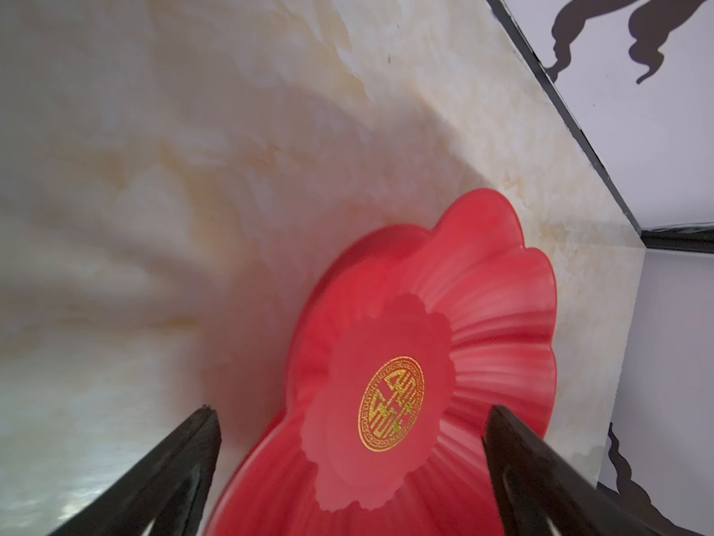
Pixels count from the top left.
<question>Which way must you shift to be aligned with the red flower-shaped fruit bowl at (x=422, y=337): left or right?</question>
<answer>Right</answer>
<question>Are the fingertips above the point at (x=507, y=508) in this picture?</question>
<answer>Yes</answer>
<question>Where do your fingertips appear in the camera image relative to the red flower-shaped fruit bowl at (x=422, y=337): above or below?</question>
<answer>Below</answer>
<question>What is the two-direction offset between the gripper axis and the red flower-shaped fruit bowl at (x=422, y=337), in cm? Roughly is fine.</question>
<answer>Right 5 centimeters; down 5 centimeters</answer>
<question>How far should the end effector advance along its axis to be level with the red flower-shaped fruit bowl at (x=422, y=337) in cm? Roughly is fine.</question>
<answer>10 centimeters</answer>
